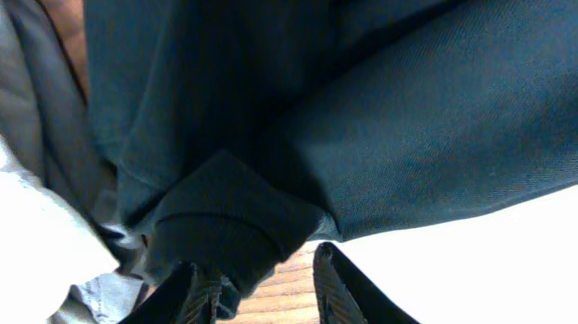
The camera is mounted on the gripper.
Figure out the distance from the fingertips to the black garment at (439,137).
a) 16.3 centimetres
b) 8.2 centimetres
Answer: b)
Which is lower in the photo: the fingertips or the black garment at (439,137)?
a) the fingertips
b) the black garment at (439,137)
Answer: a)
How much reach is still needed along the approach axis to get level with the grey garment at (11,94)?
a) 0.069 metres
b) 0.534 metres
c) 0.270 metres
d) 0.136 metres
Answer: a)
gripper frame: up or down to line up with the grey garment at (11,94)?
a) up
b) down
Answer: a)
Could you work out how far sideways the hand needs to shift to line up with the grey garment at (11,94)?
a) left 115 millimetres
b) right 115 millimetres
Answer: a)
